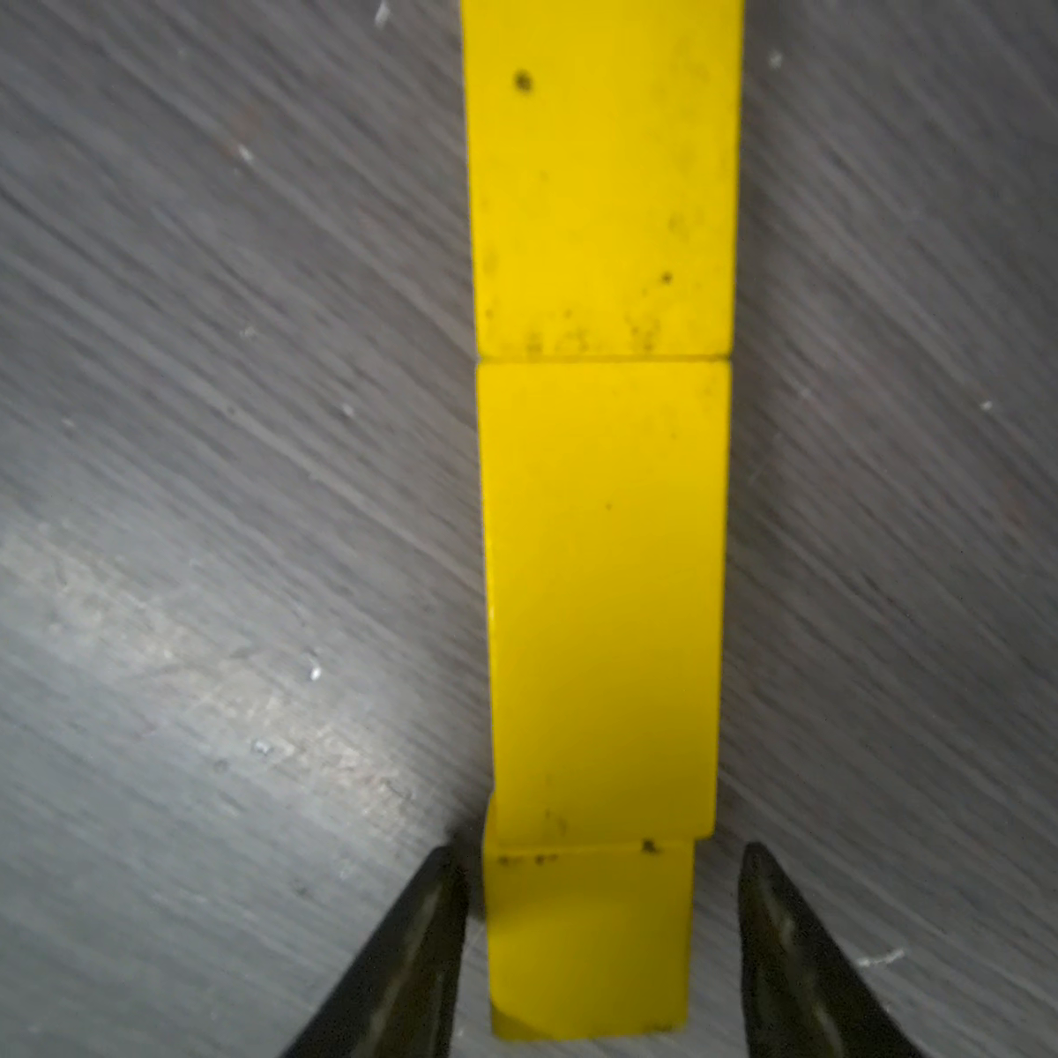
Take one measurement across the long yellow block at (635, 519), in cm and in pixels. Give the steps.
True size ≈ 2.9 cm
Edges: (484, 519), (725, 519)
Size in pixels = 725 - 484 = 241 px
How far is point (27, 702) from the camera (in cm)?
8.8
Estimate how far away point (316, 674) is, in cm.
8.9
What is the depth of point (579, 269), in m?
0.067
